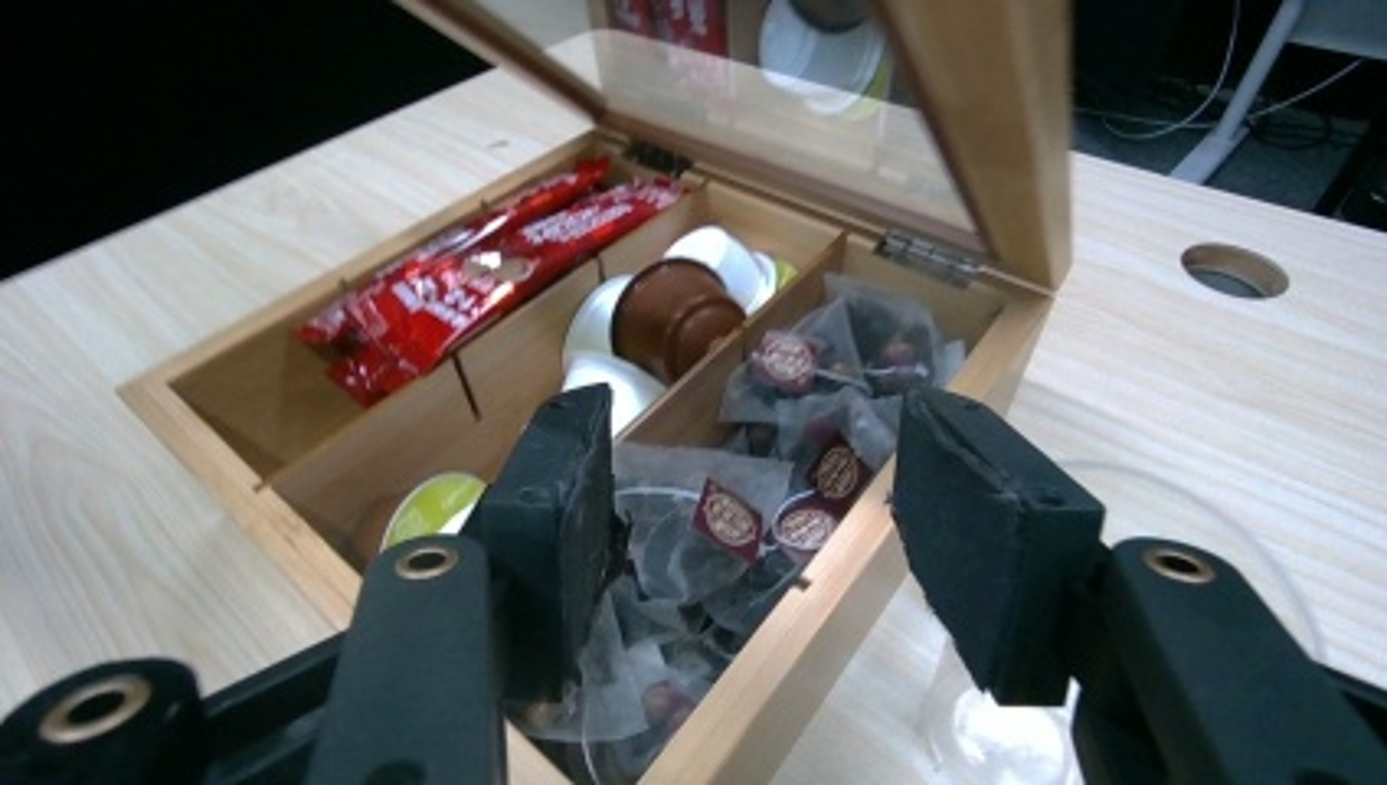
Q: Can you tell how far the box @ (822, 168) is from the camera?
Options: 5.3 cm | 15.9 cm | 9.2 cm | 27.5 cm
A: 27.5 cm
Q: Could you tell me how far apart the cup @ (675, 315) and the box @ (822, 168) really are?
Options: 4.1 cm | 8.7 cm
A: 8.7 cm
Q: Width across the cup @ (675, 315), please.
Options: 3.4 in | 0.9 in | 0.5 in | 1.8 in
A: 1.8 in
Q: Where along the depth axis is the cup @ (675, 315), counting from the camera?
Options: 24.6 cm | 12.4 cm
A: 24.6 cm
